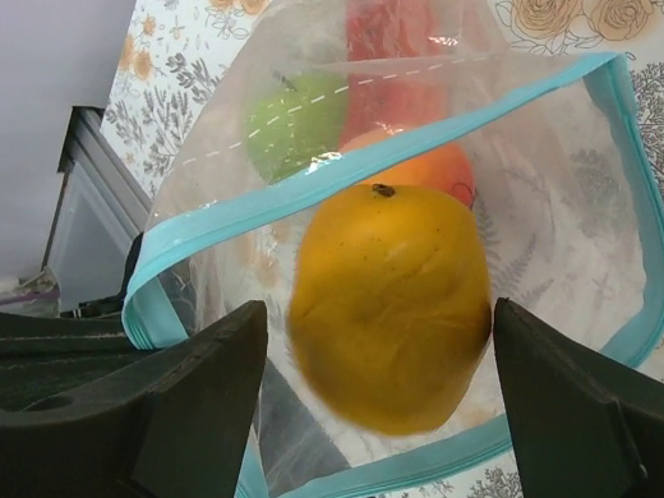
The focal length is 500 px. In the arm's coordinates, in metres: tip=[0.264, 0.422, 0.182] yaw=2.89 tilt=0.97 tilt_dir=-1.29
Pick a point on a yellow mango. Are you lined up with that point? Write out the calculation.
Yellow mango: pixel (391, 312)
Going straight down, the gripper lands at: (380, 311)
Gap right in the picture: about 0.014 m
Gap up in the picture: about 0.003 m
Picture right, in the arm's axes = (cos(yaw), sin(yaw)) = (cos(2.89), sin(2.89)) = (-0.969, 0.249)
Picture up, in the arm's axes = (-sin(yaw), cos(yaw)) = (-0.249, -0.969)
Move = gap right * picture right + gap up * picture up = 0.014 * (-0.969, 0.249) + 0.003 * (-0.249, -0.969) = (-0.014, 0.001) m
Goal = tip + move = (0.264, 0.422) + (-0.014, 0.001) = (0.250, 0.423) m
Distance to move = sqrt((-0.014)^2 + 0.001^2) = 0.014 m
Lined up (within 0.02 m)? 0.014 < 0.02, so yes
